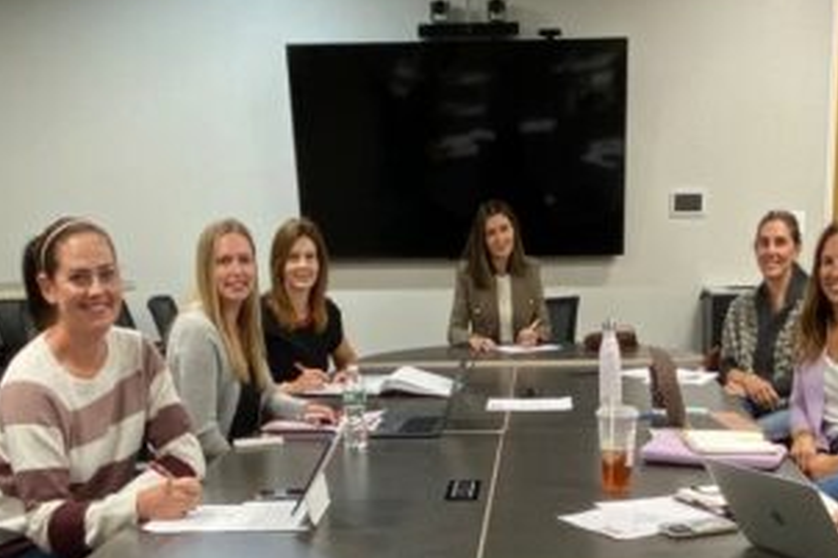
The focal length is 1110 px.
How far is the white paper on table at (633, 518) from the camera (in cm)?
223.8
